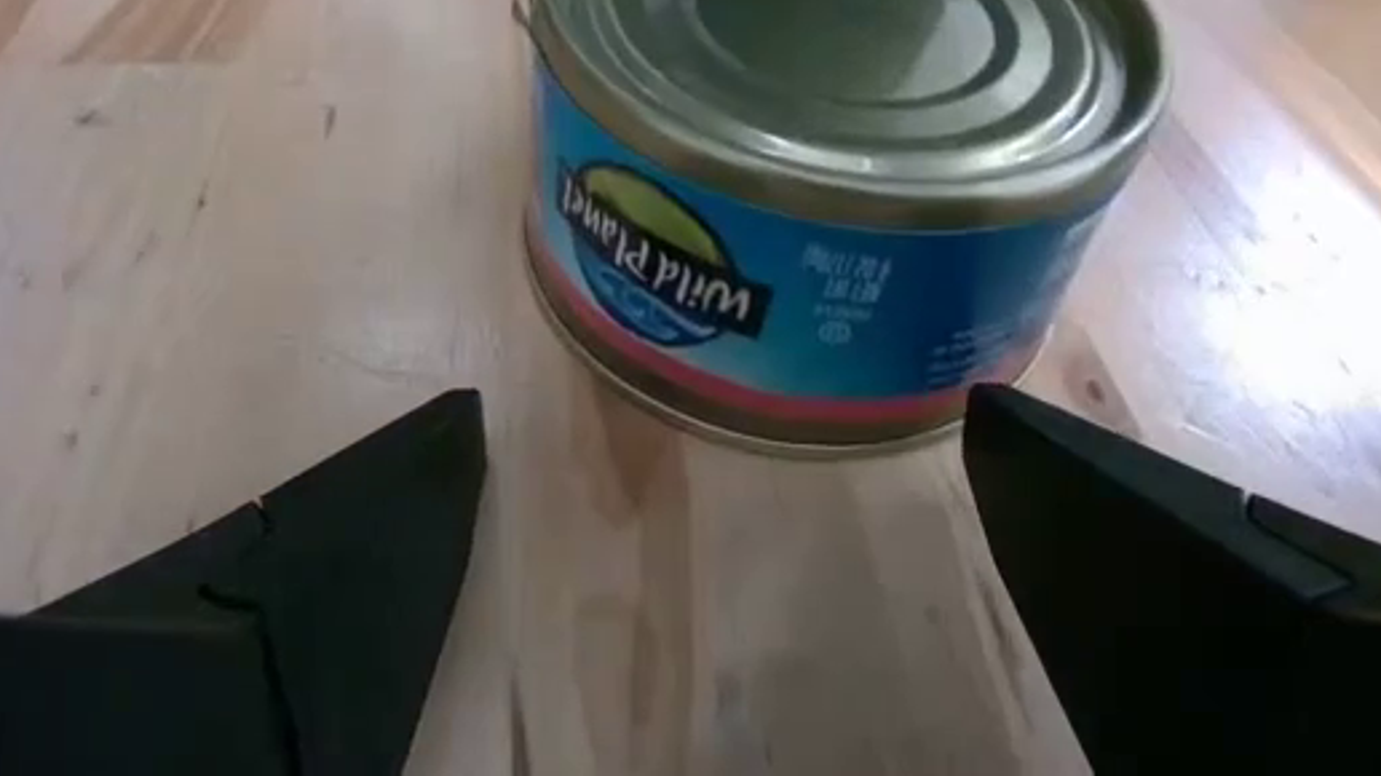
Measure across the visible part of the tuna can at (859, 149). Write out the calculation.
Physical size ≈ 6.9 cm
Edge pixels: (539, 149), (1141, 149)
Size in the image = 1141 − 539 = 602 px
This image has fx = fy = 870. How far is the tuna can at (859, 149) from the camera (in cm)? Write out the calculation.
Distance from the camera = focal length × physical size / size in the image = 870 × 6.9 / 602 = 10.0 cm
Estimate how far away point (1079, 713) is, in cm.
8.4
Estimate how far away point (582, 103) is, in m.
0.10
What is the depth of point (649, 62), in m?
0.10
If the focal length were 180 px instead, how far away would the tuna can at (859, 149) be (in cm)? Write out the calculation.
Distance from the camera = focal length × physical size / size in the image = 180 × 6.9 / 602 = 2.1 cm
